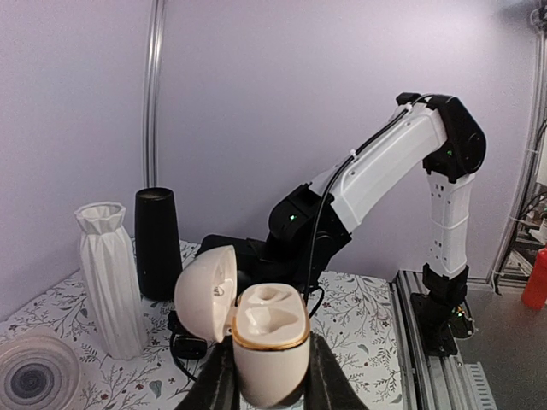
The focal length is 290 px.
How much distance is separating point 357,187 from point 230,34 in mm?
578

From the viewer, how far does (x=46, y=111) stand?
0.441 meters

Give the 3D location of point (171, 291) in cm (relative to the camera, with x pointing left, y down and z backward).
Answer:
(19.5, 17.8, -53.2)

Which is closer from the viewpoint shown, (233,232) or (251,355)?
(251,355)

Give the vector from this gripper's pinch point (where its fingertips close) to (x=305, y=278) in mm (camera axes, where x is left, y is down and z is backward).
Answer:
(-35, 28, -196)

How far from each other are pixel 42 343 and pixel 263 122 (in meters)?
0.666

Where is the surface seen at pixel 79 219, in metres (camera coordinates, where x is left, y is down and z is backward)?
(0.233, 0.023, -0.304)

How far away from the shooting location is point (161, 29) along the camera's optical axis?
0.687 meters

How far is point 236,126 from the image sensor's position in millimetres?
719

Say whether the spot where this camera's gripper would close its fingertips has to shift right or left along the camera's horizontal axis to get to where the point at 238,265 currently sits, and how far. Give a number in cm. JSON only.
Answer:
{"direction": "left", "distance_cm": 3.2}

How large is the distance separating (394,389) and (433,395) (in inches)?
2.67

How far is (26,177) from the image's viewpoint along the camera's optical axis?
0.421 meters

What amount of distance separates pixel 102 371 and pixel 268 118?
24.91 inches

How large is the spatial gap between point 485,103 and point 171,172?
0.855 meters

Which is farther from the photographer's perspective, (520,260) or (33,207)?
(520,260)

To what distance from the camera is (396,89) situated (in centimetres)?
59.6

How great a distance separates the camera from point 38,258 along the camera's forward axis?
0.464m

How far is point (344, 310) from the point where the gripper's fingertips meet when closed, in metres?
0.514

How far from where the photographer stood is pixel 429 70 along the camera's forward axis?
1.839 ft

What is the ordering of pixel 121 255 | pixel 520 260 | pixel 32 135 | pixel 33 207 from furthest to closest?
pixel 520 260
pixel 33 207
pixel 32 135
pixel 121 255

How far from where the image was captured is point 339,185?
0.290 metres

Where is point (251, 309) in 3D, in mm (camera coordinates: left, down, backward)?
(6, 32, -81)

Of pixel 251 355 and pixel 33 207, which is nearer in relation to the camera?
pixel 251 355

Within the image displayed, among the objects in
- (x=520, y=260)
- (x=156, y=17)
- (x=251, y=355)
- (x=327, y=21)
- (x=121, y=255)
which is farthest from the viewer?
(x=520, y=260)

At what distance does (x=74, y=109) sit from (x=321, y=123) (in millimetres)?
566

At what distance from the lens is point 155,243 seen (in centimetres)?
49.1

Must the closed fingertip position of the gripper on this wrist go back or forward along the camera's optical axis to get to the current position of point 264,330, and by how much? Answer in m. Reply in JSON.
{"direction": "back", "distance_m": 0.017}
